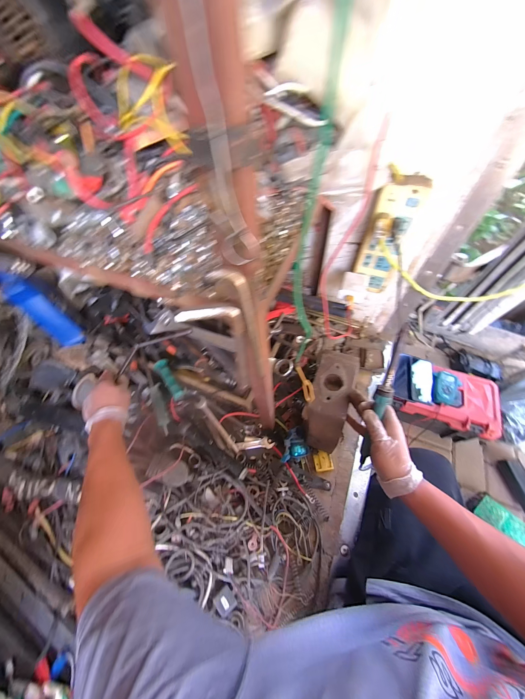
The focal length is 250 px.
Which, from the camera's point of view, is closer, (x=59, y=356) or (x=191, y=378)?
(x=191, y=378)

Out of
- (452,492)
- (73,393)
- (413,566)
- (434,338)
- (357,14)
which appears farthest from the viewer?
(434,338)

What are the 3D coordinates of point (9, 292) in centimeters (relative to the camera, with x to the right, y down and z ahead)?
(-50.9, -11.4, 49.2)

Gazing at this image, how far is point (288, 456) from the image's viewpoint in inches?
20.16

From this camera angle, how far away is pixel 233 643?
232 mm

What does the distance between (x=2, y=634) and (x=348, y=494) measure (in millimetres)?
630

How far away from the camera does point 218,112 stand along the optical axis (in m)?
0.099

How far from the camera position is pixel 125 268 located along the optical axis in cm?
25.9

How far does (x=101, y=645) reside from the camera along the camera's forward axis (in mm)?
210

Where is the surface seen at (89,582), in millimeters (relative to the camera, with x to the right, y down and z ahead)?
(-186, 251, 263)

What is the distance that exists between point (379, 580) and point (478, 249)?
2.927 feet

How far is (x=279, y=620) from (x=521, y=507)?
80.9cm

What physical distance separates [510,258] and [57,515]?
1.080 meters

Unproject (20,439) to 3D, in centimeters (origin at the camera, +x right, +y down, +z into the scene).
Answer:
(-57.8, 21.4, 58.5)

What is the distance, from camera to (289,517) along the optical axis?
49.3cm

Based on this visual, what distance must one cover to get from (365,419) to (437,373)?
546 mm

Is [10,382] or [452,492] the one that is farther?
[10,382]

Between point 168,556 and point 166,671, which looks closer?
point 166,671

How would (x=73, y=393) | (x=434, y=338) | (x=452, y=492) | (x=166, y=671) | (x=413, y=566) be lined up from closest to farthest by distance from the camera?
(x=166, y=671), (x=413, y=566), (x=452, y=492), (x=73, y=393), (x=434, y=338)

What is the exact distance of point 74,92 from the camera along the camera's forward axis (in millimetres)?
259

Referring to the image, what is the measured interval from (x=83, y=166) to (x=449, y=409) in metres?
0.966

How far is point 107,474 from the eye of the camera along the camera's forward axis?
351mm

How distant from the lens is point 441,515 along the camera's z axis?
337mm
